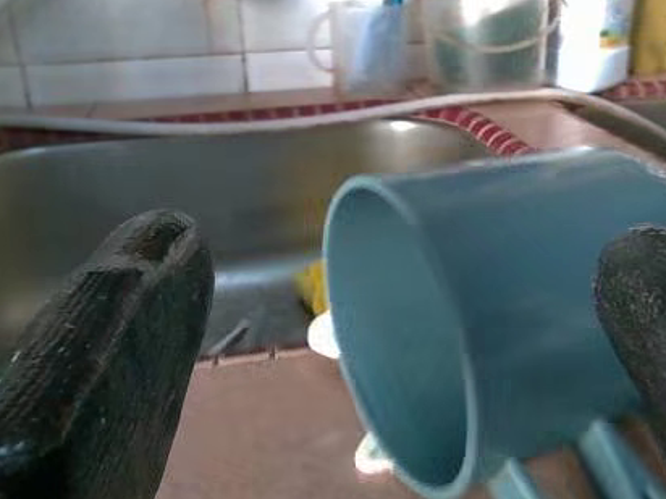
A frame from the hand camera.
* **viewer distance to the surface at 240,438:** 20 centimeters
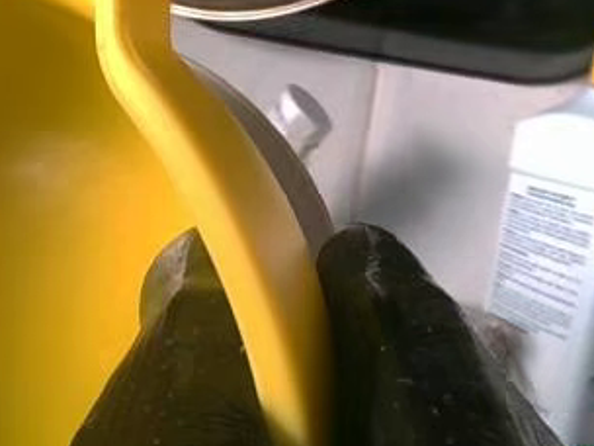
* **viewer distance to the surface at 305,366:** 7 centimeters
